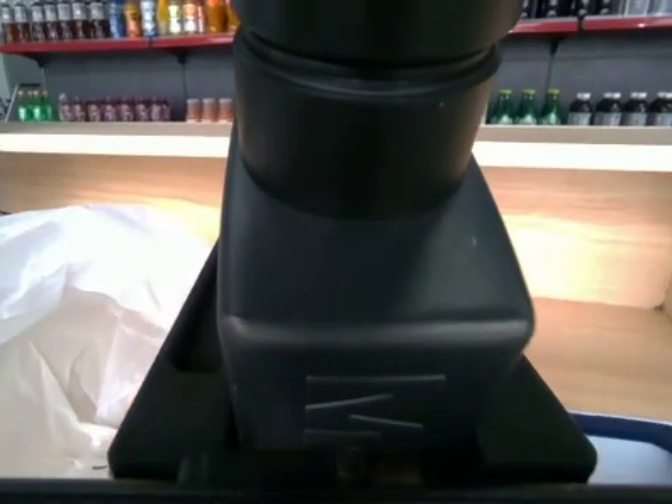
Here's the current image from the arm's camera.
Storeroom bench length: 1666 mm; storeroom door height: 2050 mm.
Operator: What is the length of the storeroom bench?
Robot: 1666 mm
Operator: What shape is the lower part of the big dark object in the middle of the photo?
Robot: It is a box-like block with rounded edges that widens toward the camera.
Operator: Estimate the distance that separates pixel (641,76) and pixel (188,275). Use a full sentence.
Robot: The segment joining pixel (641,76) and pixel (188,275) has a length of 176.5 cm.
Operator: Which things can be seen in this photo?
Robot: There are rows of bottles on shelves, a crumpled white plastic bag, a large black device, a light wooden surface and part of a blue-rimmed item.
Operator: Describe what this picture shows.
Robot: A large black device fills the middle of the view, with a white plastic bag to its left and shelves of bottled drinks behind a light wood counter.
